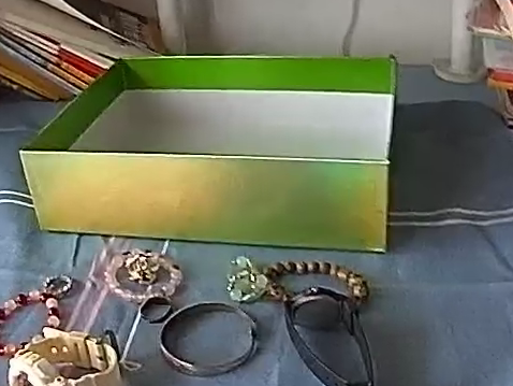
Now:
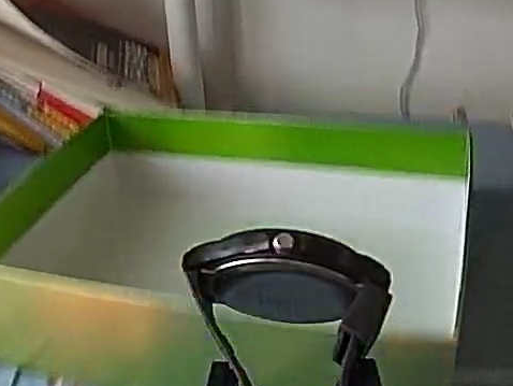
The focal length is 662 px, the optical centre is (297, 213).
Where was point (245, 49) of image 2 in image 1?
[217, 14]
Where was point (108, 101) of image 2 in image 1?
[116, 55]
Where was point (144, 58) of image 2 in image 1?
[136, 24]
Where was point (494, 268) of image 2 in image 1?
[418, 152]
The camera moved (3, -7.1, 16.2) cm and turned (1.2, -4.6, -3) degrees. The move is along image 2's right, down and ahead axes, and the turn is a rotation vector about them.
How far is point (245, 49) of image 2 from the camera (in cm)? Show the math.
In image 1: (217, 14)
Lens distortion: too large to triangulate
Estimated depth ≈ 67.1 cm
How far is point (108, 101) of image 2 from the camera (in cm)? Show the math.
In image 1: (116, 55)
Lens distortion: too large to triangulate
Estimated depth ≈ 55.9 cm
